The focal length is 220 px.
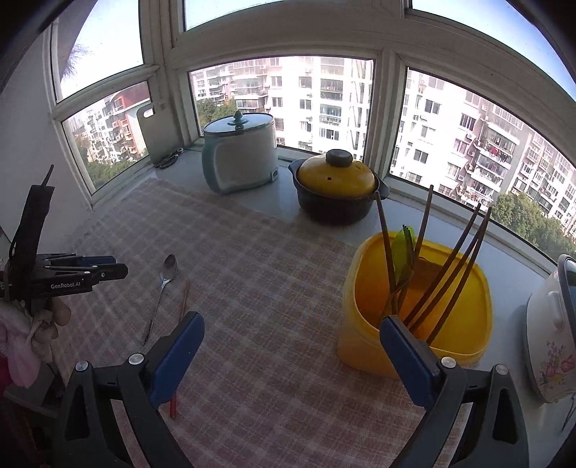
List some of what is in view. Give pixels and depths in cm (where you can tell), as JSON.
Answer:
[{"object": "yellow container", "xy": [363, 345]}, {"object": "spoon", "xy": [169, 268], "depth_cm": 35.3}, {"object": "floral pot", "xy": [550, 342]}]

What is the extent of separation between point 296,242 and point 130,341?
0.330 m

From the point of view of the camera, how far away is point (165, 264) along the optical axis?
0.359 metres

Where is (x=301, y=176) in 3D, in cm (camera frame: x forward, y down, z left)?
(38.7, -13.5, -2.1)

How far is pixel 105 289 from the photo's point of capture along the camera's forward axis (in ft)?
1.043

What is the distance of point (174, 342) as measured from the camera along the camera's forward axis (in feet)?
0.251

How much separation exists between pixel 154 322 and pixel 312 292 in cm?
25.1

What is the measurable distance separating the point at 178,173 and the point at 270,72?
404 millimetres

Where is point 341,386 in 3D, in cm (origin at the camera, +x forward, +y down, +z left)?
(22.7, 16.5, -6.2)

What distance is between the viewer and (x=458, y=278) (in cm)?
18.7

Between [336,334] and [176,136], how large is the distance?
2.786 ft

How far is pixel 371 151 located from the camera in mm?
448

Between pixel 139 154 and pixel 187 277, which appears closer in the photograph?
pixel 187 277

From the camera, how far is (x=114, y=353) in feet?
0.789

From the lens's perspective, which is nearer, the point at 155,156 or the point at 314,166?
the point at 314,166

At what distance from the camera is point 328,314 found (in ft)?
0.970

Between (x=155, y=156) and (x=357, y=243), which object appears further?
(x=155, y=156)

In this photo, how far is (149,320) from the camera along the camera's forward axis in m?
0.285
